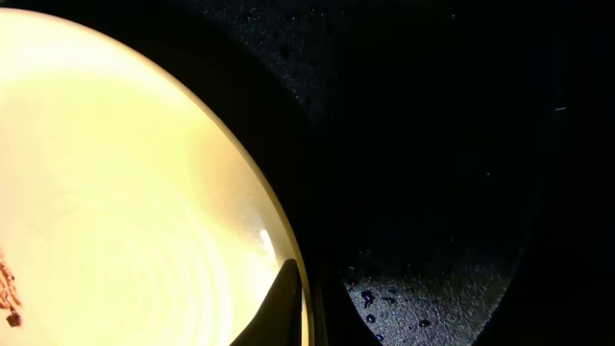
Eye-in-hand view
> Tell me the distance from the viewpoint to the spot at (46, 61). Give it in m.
0.104 m
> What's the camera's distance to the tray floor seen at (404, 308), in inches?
3.8 in
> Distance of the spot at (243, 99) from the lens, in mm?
93 mm
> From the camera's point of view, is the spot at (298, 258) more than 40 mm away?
Yes
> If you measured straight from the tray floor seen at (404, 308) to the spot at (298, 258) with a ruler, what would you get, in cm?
3.7 cm
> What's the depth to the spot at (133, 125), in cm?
10.2 cm
